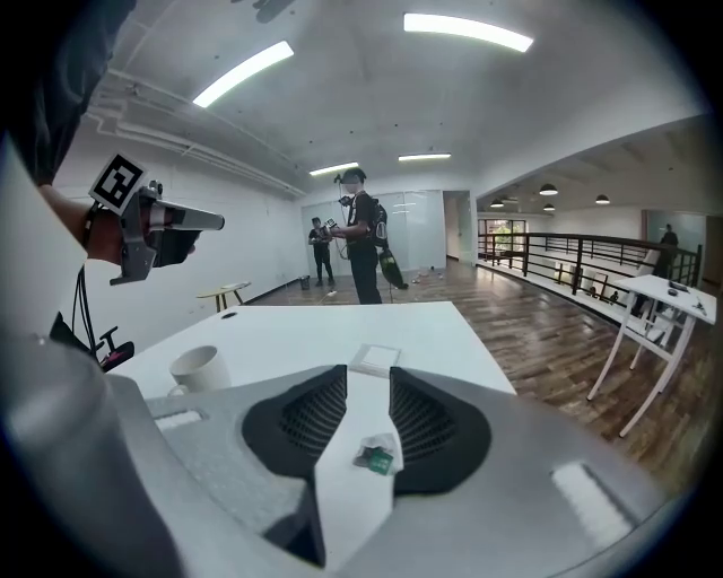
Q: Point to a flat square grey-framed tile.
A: <375, 359>
